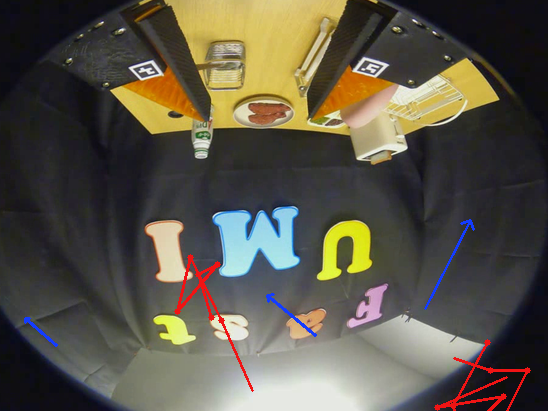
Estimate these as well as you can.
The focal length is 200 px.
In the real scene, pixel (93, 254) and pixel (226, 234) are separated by 0.573m, point to point.
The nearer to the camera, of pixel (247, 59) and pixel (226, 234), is pixel (247, 59).
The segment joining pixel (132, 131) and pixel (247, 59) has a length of 0.653m.
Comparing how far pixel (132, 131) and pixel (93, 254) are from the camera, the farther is pixel (132, 131).
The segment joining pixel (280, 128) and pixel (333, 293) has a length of 0.893m.
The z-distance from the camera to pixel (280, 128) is 0.752m.
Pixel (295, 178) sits 0.816m from the camera.
